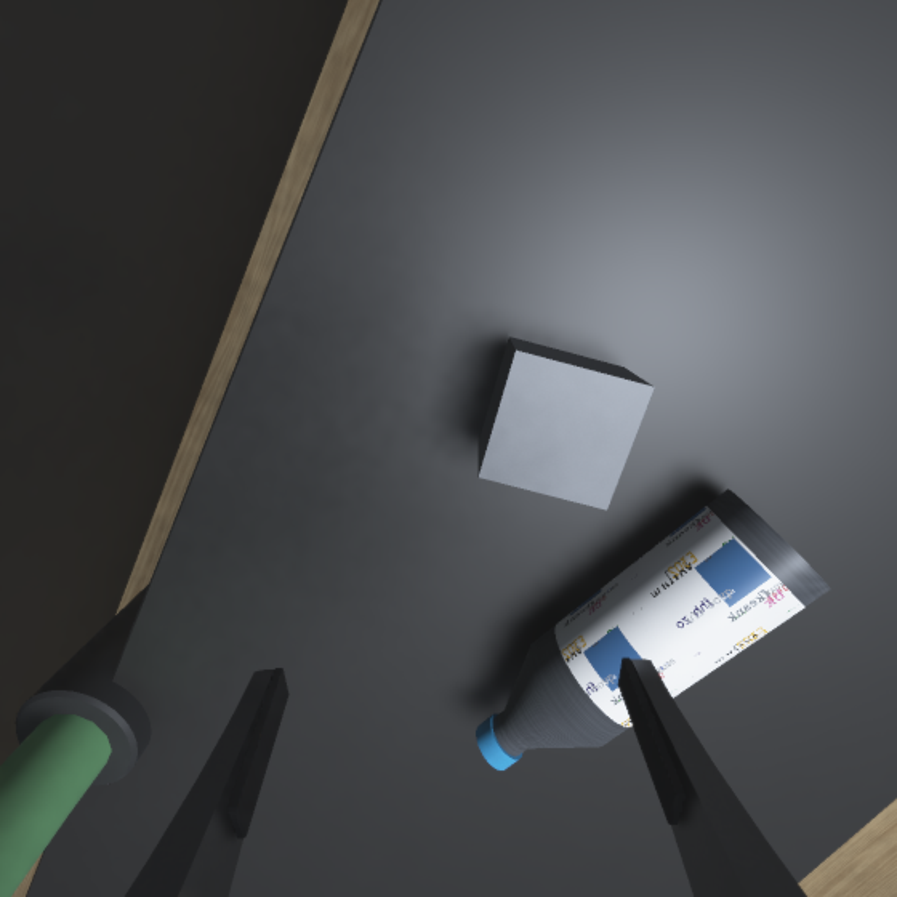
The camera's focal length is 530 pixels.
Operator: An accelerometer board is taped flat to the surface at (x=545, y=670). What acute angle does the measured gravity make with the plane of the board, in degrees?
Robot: 24
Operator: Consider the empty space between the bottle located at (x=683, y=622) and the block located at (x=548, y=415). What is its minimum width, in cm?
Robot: 5
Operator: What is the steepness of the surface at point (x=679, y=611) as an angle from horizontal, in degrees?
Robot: 37
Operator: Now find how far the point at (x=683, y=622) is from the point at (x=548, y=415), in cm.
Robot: 13
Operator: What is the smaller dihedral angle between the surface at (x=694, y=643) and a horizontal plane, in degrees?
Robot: 9
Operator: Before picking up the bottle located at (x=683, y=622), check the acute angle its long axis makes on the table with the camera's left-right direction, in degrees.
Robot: 46
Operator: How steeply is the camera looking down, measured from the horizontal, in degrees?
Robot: 71
